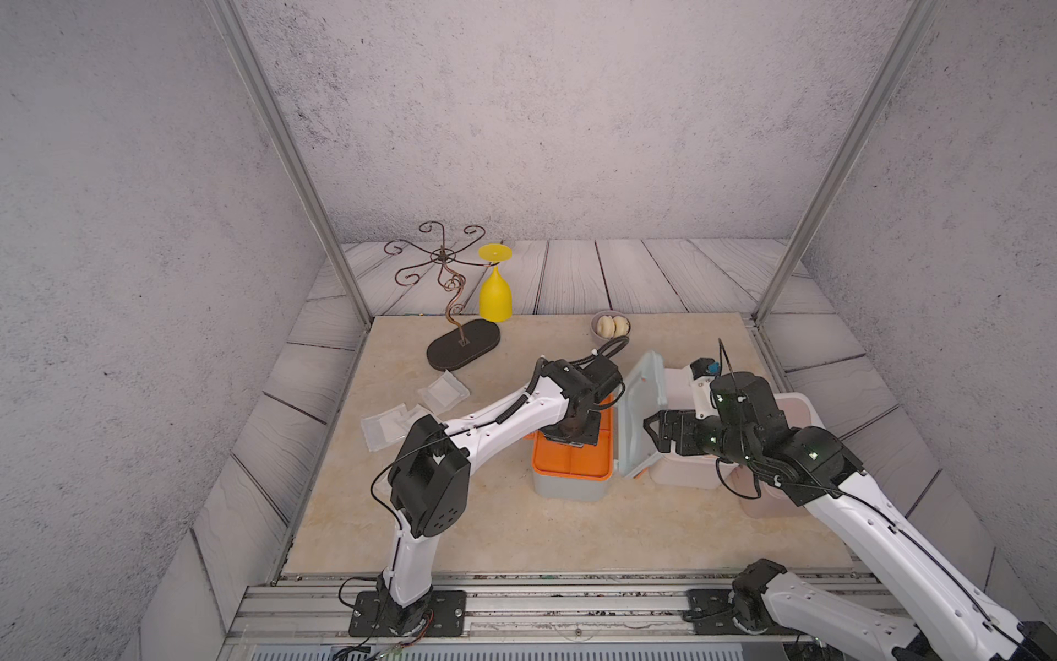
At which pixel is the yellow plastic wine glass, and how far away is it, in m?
(495, 292), 0.965 m
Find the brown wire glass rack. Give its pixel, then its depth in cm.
(450, 346), 115.0 cm
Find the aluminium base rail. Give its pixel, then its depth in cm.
(550, 608), 76.2 cm
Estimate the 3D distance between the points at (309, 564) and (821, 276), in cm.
129.0
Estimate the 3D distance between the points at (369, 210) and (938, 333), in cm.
118.1
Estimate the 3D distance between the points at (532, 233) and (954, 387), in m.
0.878
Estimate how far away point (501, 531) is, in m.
0.849
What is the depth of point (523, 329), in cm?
121.7
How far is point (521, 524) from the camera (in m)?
0.856
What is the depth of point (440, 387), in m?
1.068
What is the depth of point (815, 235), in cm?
102.5
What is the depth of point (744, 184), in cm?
96.5
